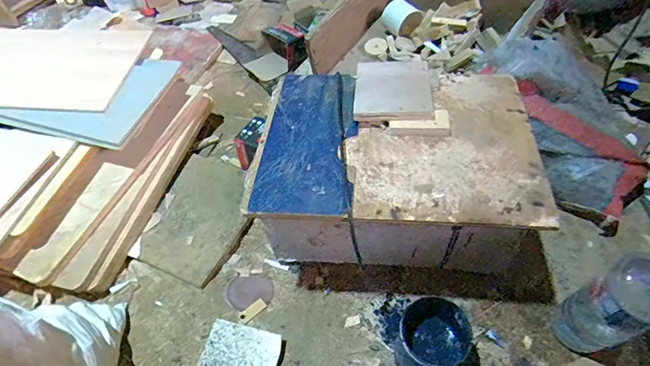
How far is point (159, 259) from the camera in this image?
81.6 cm

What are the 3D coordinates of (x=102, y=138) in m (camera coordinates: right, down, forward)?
(-0.461, -0.092, 0.809)

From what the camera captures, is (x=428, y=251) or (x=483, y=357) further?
(x=428, y=251)

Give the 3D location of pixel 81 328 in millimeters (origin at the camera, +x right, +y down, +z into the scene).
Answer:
(-377, 225, 606)

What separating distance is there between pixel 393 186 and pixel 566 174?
446mm

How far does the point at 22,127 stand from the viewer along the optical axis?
0.847 meters

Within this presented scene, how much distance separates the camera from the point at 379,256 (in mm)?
798

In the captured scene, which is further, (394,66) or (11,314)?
(394,66)

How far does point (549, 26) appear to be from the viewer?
1.017 metres

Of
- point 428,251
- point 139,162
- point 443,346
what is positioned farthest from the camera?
point 139,162

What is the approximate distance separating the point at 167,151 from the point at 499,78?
0.729 metres

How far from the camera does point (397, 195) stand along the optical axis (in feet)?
1.909

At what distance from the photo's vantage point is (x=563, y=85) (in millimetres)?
796

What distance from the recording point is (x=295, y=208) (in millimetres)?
579

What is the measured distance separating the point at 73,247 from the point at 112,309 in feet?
0.505

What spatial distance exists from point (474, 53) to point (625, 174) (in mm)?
416

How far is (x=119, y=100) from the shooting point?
2.877 feet

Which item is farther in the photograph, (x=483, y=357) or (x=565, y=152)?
(x=565, y=152)

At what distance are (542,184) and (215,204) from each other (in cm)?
64.4

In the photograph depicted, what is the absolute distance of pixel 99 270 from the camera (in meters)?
0.776

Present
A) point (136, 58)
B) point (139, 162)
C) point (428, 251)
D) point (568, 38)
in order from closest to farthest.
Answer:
point (428, 251)
point (139, 162)
point (136, 58)
point (568, 38)

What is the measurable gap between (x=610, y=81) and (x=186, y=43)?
1.222 meters

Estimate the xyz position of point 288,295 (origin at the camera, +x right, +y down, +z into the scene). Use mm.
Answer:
(-73, 226, 786)
